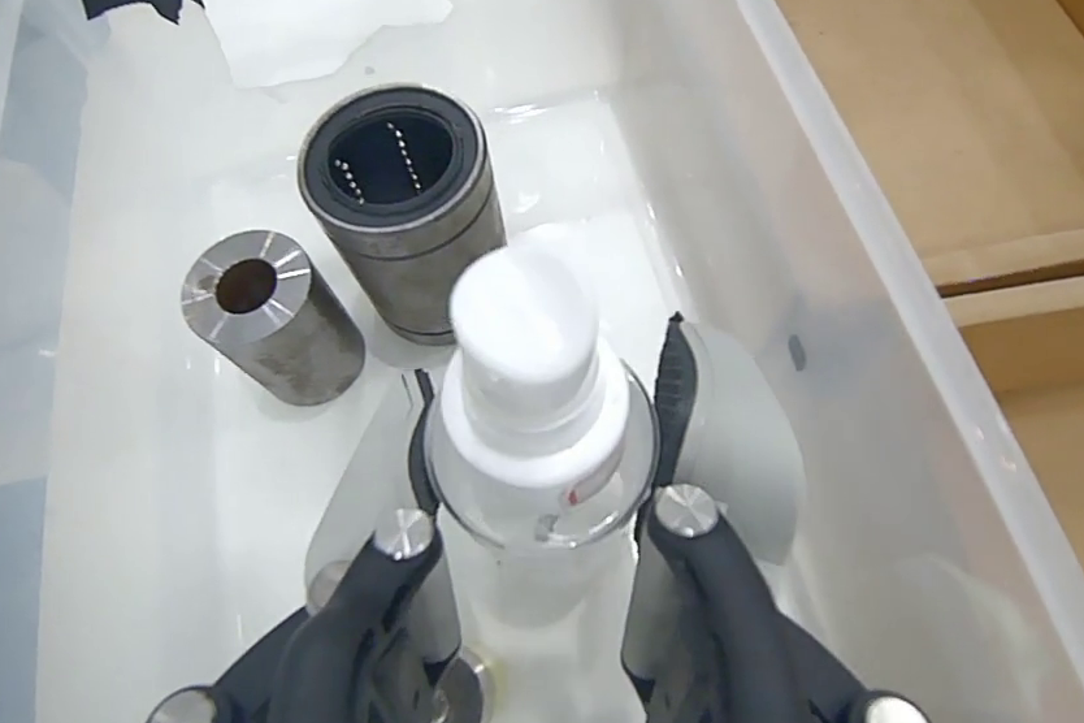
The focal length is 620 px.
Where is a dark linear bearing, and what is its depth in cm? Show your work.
Position in the image: (403, 206)
Edges: (342, 256), (489, 158)
Span in the image = √((489 - 342)² + (256 - 158)²) = 177 px
Actual span ≈ 4.7 cm
Distance = focal length × actual span / span in the image = 620 × 4.7 / 177 = 16.5 cm
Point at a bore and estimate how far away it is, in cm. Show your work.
Position in the image: (269, 317)
Edges: (203, 255), (358, 375)
Span in the image = √((358 - 203)² + (375 - 255)²) = 196 px
Actual span ≈ 5.8 cm
Distance = focal length × actual span / span in the image = 620 × 5.8 / 196 = 18.3 cm
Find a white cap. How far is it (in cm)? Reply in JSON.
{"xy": [524, 311], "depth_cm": 7.6}
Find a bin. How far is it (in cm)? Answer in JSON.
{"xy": [863, 234], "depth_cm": 11.9}
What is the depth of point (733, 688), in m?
0.068
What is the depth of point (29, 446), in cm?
13.4
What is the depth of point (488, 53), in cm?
23.1
